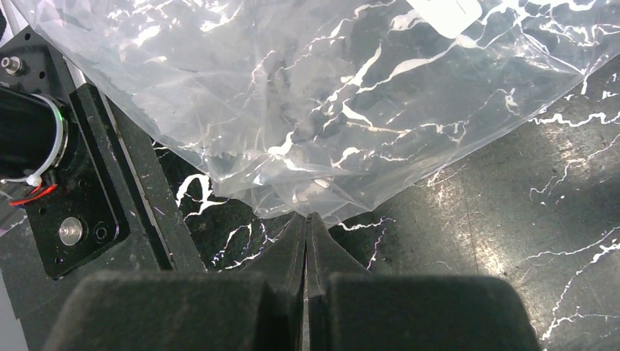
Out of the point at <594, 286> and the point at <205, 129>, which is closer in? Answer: That would be the point at <594, 286>.
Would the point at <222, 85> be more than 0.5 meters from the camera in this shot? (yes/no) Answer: No.
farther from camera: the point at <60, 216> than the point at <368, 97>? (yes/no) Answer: Yes.
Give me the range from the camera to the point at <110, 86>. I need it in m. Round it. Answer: The depth is 0.24 meters.
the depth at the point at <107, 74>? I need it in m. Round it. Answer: 0.24 meters.
